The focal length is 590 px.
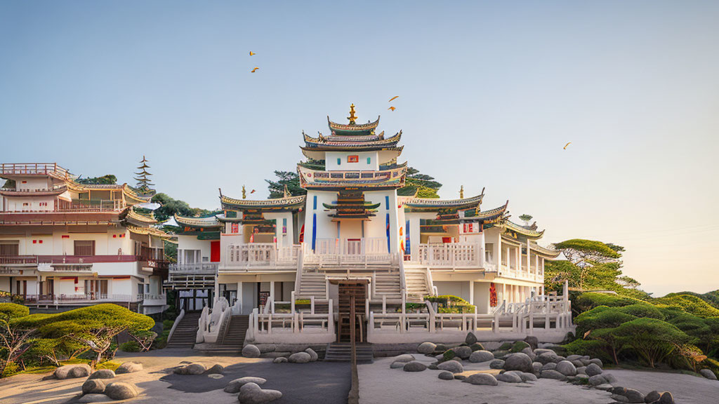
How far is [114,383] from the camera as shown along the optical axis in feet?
51.0

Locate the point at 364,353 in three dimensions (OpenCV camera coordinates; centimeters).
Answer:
(19, 534, 2095)

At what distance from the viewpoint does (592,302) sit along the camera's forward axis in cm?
2509

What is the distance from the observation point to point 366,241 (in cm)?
2994

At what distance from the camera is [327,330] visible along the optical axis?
22.3 meters

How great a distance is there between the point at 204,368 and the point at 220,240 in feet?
62.1

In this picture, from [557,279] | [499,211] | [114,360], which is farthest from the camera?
[557,279]

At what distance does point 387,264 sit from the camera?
2825 centimetres

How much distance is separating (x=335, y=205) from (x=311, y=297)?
919 centimetres

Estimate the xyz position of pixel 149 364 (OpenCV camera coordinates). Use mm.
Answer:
(-7529, 5820, 21266)

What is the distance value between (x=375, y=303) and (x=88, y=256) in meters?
21.7

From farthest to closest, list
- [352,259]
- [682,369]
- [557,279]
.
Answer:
[557,279], [352,259], [682,369]

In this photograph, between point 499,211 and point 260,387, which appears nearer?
point 260,387

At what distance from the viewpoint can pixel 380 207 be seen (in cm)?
3284

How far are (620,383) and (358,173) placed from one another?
815 inches

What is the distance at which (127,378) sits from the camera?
59.6 ft

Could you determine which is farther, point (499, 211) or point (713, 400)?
point (499, 211)

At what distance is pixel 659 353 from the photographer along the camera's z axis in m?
18.7

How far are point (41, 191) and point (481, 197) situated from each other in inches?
1109

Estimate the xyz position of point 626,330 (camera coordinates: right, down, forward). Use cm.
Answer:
(812, 391, 1805)

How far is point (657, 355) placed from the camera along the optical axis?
18.8 m

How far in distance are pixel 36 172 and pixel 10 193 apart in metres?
2.08
